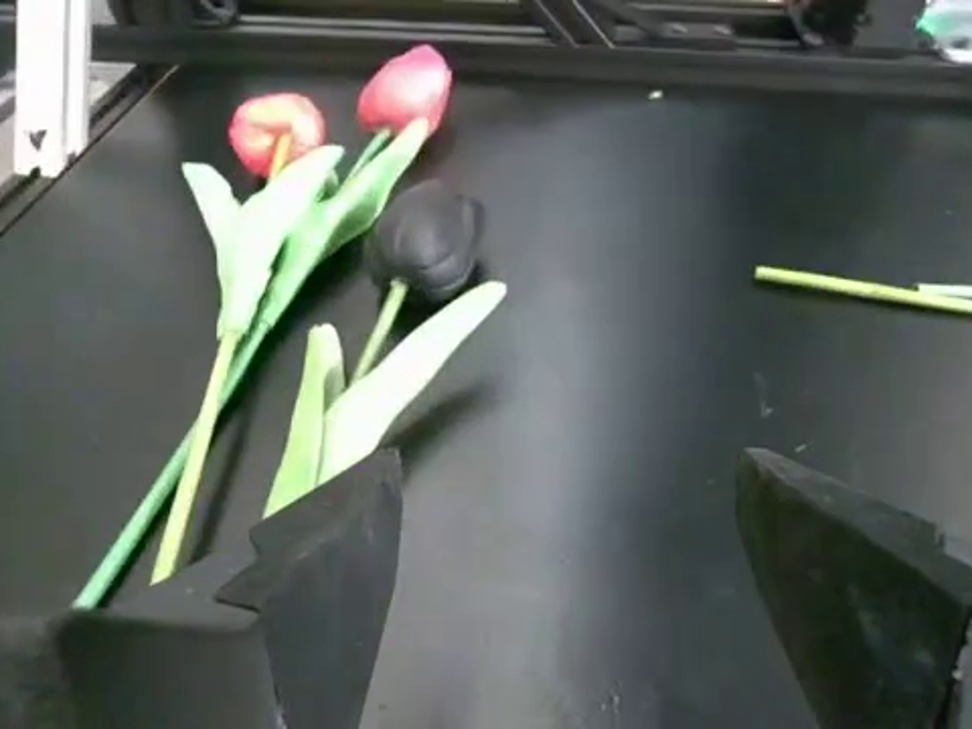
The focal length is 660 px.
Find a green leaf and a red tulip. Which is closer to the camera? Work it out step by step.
Green leaf: at (379, 395), depth: about 15.7 cm
Red tulip: at (276, 114), depth: about 22.1 cm
Compare the depths: 15.7 < 22.1
Answer: green leaf
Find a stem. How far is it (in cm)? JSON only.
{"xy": [397, 290], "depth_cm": 19.2}
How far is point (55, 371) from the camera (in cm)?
18.7
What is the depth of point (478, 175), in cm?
25.1
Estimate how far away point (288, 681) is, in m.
0.065
